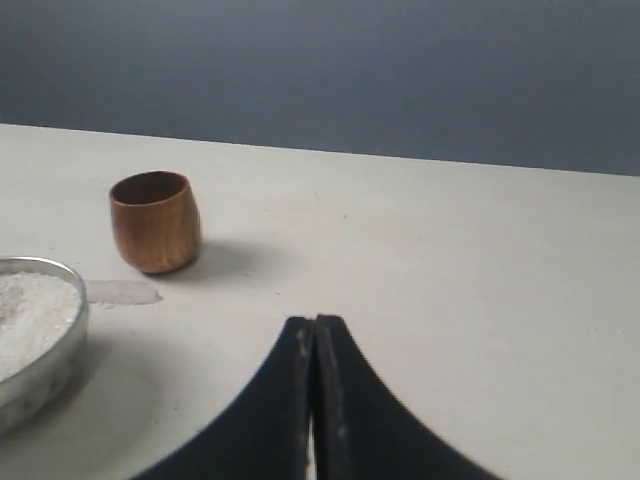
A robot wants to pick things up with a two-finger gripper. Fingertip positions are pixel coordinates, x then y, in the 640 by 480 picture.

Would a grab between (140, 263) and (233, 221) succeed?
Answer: No

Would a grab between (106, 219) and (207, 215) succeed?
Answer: Yes

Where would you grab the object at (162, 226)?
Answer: [[102, 227], [207, 209]]

